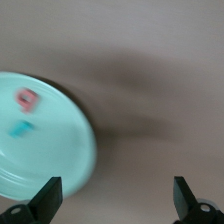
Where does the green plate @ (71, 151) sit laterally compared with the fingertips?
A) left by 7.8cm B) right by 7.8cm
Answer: A
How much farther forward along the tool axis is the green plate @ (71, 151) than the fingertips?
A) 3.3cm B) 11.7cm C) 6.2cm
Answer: B
